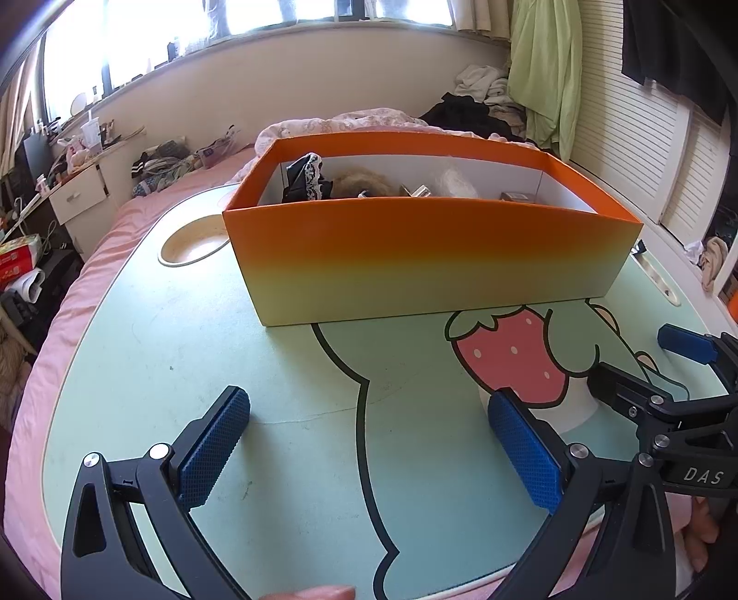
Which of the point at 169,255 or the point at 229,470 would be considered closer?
the point at 229,470

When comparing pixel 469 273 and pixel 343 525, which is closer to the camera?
pixel 343 525

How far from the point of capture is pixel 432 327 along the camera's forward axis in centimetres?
15.6

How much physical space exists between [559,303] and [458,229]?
109 millimetres

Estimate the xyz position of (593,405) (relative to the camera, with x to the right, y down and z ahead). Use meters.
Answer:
(0.123, 0.052, 0.116)

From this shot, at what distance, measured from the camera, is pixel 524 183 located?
0.22 meters

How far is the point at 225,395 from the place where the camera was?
10.2 centimetres

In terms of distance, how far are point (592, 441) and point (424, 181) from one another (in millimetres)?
222

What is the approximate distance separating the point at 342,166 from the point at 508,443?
215 millimetres

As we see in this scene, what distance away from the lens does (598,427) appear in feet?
0.35

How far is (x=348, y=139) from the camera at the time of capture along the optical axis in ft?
0.64

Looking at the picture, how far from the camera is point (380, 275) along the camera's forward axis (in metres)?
0.14

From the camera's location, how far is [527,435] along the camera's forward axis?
80 mm

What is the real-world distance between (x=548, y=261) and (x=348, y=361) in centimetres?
12.7

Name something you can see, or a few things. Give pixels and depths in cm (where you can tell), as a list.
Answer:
- mint green lap table (276,369): 13.8 cm
- orange-to-cream open box (428,258): 13.1 cm
- pink bed (138,207)
- cluttered desk (78,194)

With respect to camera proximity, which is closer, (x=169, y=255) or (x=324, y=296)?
(x=324, y=296)

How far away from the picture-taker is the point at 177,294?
176 mm

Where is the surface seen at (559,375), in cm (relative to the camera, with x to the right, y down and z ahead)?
(10.4, 3.5, 13.1)
